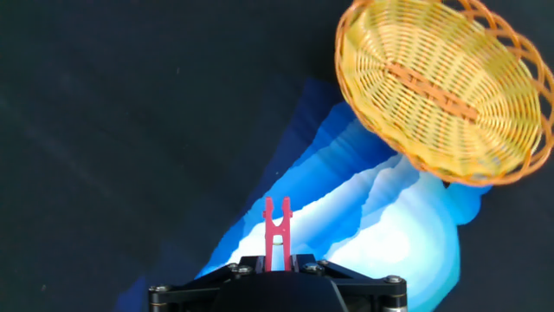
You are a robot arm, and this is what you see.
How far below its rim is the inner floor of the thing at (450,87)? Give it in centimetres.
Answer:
3.3
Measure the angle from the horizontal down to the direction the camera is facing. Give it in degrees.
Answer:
81
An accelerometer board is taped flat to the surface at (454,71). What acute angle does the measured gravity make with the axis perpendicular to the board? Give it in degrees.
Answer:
7
